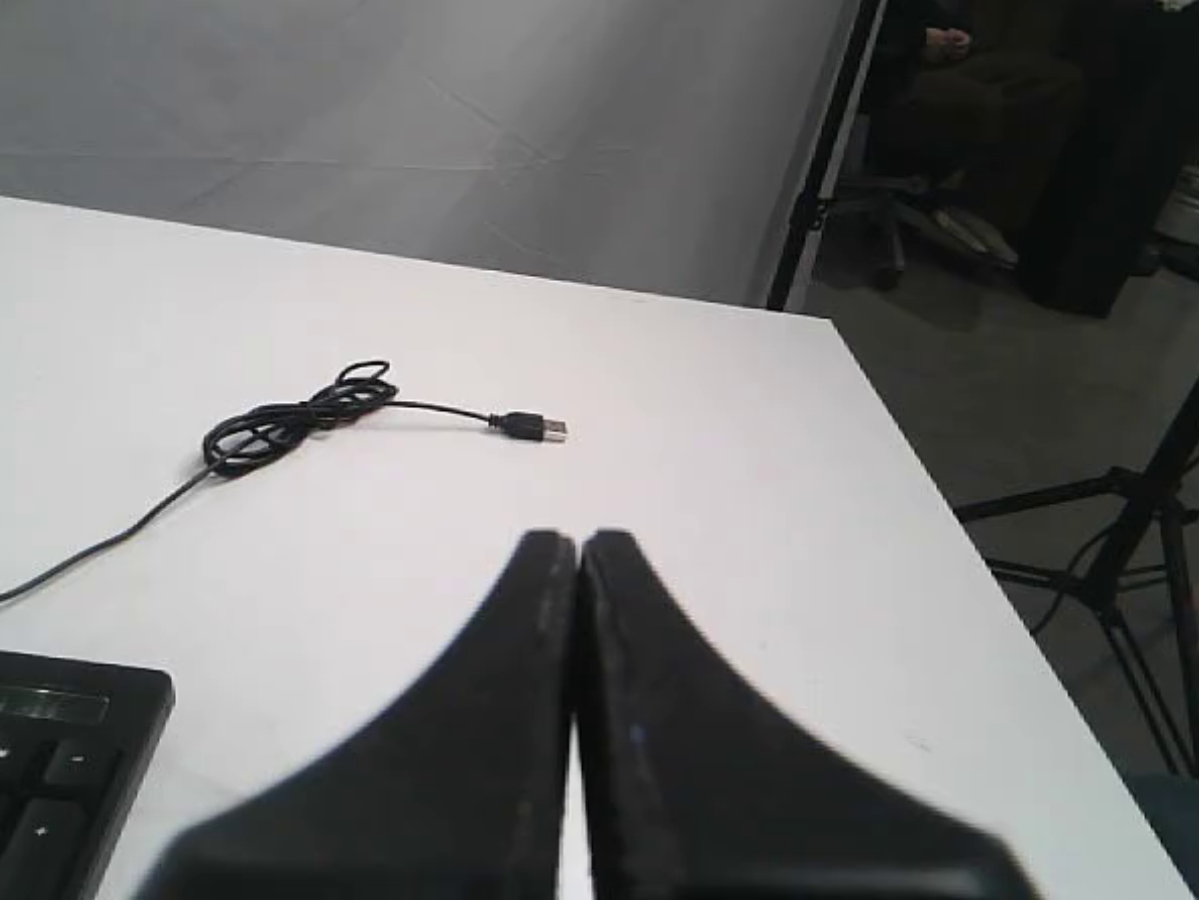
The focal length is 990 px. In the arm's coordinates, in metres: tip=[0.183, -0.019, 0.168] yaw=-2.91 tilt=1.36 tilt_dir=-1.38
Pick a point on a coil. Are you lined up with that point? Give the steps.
Coil: at (283, 422)
Where the gripper would land if lowered vertically: below the picture
Gap right in the picture ≈ -0.087 m
Gap up in the picture ≈ 0.260 m
Picture right, in the arm's axes = (cos(yaw), sin(yaw)) = (cos(-2.91), sin(-2.91)) = (-0.973, -0.230)
Picture up, in the arm's axes = (-sin(yaw), cos(yaw)) = (0.230, -0.973)
Move = gap right × picture right + gap up × picture up = -0.087 × (-0.973, -0.230) + 0.260 × (0.230, -0.973) = (0.144, -0.233) m
New position = tip + move = (0.183, -0.019) + (0.144, -0.233) = (0.327, -0.252) m
Distance to move = √(0.144² + (-0.233)²) = 0.274 m
Lined up (within 0.02 m)? 0.274 ≥ 0.02, so no
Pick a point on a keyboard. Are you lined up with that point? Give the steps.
Keyboard: at (21, 779)
Where the gripper would land if lowered vertically: below the picture
Gap right in the picture ≈ -0.108 m
Gap up in the picture ≈ 0.073 m
Picture right, in the arm's axes = (cos(yaw), sin(yaw)) = (cos(-2.91), sin(-2.91)) = (-0.973, -0.230)
Picture up, in the arm's axes = (-sin(yaw), cos(yaw)) = (0.230, -0.973)
Move = gap right × picture right + gap up × picture up = -0.108 × (-0.973, -0.230) + 0.073 × (0.230, -0.973) = (0.122, -0.046) m
New position = tip + move = (0.183, -0.019) + (0.122, -0.046) = (0.305, -0.065) m
Distance to move = √(0.122² + (-0.046)²) = 0.130 m
Lined up (within 0.02 m)? 0.130 ≥ 0.02, so no
